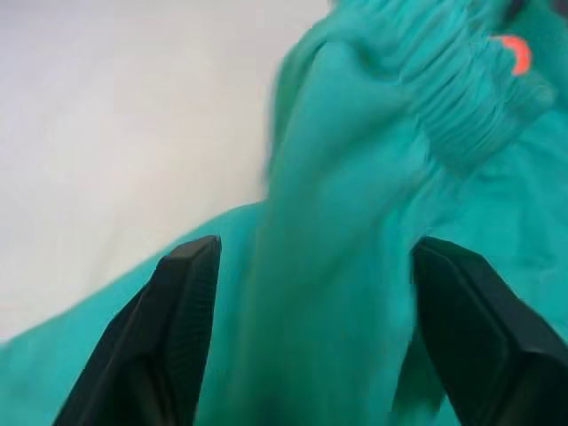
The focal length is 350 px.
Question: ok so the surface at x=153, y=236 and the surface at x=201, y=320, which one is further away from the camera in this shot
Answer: the surface at x=153, y=236

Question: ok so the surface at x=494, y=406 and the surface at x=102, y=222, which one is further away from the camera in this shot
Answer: the surface at x=102, y=222

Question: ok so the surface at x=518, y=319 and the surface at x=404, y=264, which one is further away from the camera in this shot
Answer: the surface at x=404, y=264

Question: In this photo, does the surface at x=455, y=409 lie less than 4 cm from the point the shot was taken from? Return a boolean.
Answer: false

